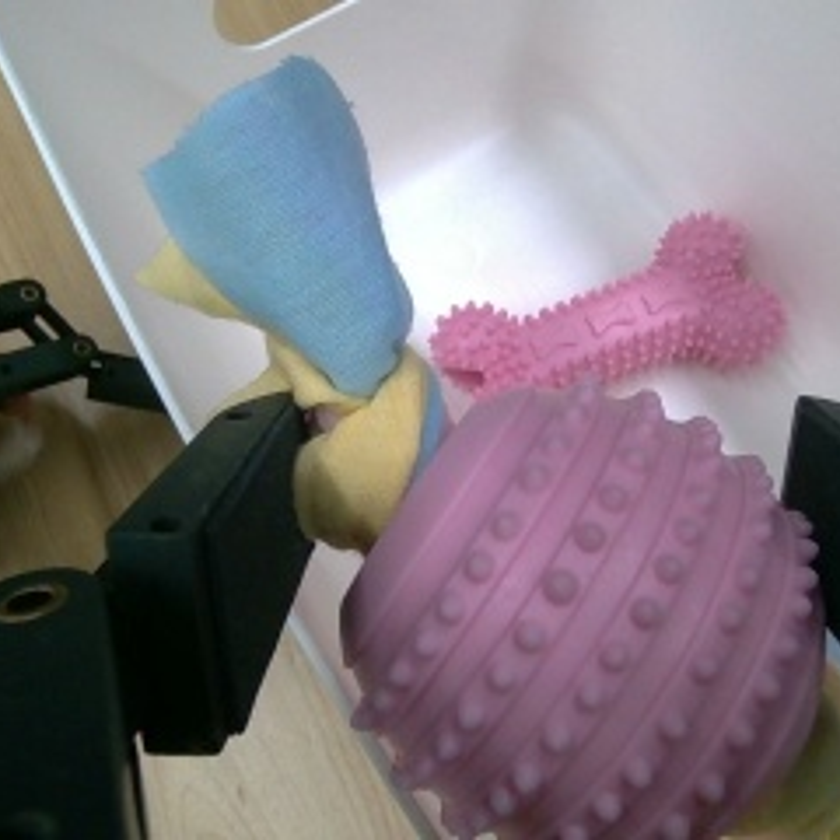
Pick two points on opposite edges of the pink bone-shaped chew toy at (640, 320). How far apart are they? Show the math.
Real span: about 10.0 cm
Endpoints: (465, 390), (742, 280)
Span in pixels = sqrt((742 - 465)^2 + (390 - 280)^2) = 298 px
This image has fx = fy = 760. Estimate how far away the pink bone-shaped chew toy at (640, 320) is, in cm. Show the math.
Depth = focal length * real span / span in pixels = 760 * 10.0 / 298 = 25.5 cm
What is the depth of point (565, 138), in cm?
30.3
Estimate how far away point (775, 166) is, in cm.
23.5
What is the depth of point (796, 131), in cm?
22.0
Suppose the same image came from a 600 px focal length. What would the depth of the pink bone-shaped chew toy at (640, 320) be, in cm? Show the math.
Depth = focal length * real span / span in pixels = 600 * 10.0 / 298 = 20.1 cm
